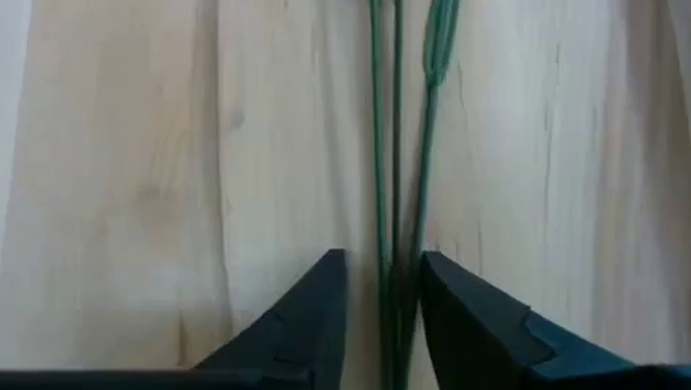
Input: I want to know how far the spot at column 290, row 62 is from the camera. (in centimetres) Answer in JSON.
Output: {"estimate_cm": 11}
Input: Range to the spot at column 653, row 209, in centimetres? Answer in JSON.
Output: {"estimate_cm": 11}
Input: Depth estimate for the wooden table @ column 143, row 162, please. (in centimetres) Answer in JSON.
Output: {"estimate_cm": 10}
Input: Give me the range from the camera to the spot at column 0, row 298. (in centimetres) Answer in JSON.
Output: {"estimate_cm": 10}
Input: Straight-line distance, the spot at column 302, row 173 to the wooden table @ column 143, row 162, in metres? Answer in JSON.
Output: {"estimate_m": 0.04}
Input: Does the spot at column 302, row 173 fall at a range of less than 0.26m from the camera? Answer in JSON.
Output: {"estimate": true}
